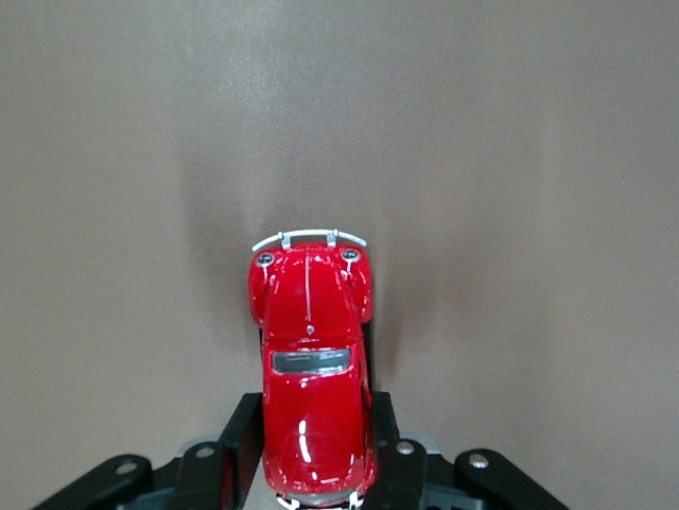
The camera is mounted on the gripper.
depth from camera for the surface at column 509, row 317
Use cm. The camera depth at the surface at column 509, row 317 is 17.0 centimetres.
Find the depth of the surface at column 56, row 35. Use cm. The distance from the camera to the surface at column 56, row 35 is 15.3 centimetres.
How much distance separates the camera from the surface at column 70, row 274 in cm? From where the picture was taken, the surface at column 70, row 274 is about 16.5 centimetres away.
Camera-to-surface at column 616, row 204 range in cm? In camera coordinates, the surface at column 616, row 204 has a depth of 16.4 centimetres.
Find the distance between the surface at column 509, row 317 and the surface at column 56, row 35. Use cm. Going straight from the surface at column 509, row 317 to the surface at column 56, row 35 covers 20.7 centimetres.
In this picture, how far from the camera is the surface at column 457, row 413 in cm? The distance from the camera to the surface at column 457, row 413 comes out to 17.5 centimetres.
